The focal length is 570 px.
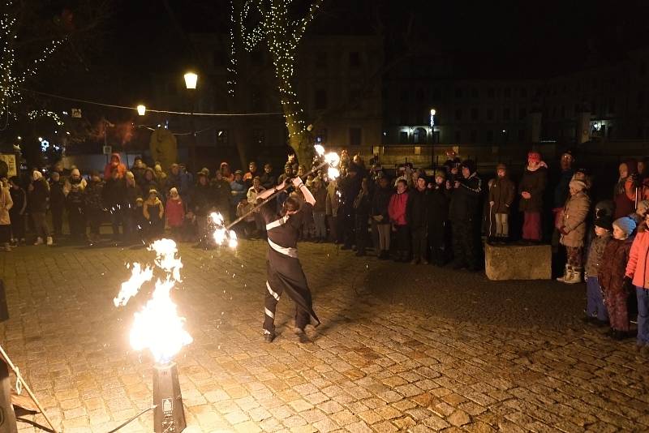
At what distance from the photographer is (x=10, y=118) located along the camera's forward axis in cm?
2452

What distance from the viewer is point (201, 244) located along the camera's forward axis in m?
14.9

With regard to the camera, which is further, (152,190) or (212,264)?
(152,190)

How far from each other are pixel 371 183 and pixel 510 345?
7189mm

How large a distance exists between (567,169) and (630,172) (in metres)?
1.48

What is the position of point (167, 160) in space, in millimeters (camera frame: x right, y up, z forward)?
(-4779, 1716, 17375)

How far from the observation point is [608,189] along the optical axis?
1859 centimetres

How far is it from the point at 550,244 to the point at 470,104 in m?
68.1

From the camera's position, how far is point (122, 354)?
23.3 ft

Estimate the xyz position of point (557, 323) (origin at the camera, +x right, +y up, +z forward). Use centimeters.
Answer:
(326, -149, 799)

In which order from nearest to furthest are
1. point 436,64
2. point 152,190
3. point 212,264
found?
point 212,264 → point 152,190 → point 436,64

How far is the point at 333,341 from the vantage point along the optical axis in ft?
24.3

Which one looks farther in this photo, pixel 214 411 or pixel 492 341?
pixel 492 341

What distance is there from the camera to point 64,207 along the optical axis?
1689 centimetres

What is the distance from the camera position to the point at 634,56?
5925 cm

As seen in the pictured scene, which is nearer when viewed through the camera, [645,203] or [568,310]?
[645,203]

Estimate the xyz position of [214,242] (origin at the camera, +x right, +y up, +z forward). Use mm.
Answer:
(-2824, -677, 14664)

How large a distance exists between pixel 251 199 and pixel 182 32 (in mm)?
21467

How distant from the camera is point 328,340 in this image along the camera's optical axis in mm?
7457

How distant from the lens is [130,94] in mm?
45688

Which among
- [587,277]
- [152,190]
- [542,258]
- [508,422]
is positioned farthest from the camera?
[152,190]

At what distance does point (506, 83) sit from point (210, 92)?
4153 centimetres

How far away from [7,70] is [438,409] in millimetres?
19051
